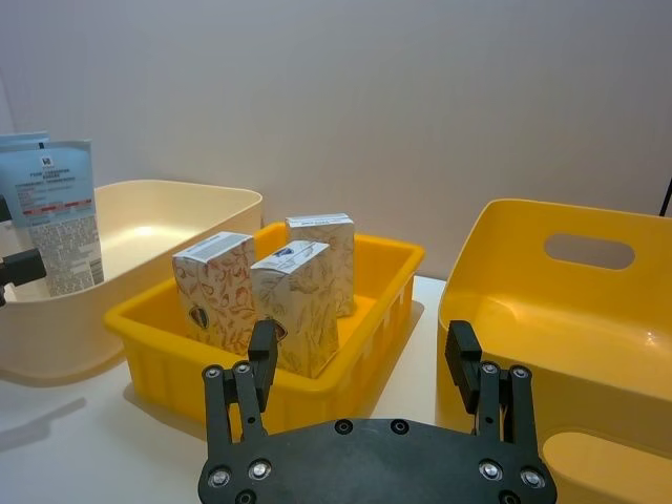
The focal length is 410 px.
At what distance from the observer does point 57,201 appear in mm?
346

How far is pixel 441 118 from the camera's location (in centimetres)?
45.3

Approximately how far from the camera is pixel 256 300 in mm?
302

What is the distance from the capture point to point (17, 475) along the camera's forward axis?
25.8 cm

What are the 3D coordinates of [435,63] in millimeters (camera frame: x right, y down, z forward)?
(103, -200, 435)

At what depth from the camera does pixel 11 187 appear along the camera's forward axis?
319 millimetres

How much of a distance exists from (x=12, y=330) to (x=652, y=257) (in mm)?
548

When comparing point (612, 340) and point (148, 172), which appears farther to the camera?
point (148, 172)

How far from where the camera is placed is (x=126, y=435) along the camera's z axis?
0.928ft

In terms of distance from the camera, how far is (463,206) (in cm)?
47.9

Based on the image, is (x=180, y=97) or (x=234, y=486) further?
(x=180, y=97)

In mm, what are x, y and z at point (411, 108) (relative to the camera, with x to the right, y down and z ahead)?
(82, -161, 462)

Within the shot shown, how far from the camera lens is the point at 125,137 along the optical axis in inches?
25.33

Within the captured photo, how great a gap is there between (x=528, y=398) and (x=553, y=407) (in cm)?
5.4

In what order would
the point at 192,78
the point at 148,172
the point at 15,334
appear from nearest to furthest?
the point at 15,334, the point at 192,78, the point at 148,172

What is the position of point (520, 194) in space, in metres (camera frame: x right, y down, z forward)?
(0.200, -0.063, 0.451)

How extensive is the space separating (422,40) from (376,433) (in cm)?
42.4

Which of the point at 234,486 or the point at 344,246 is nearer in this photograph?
the point at 234,486

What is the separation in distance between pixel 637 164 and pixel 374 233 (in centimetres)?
28.9

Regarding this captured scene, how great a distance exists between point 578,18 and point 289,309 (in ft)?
1.217

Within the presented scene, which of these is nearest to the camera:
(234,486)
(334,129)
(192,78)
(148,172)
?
(234,486)

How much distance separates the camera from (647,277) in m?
0.393

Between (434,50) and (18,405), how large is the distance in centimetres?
48.8
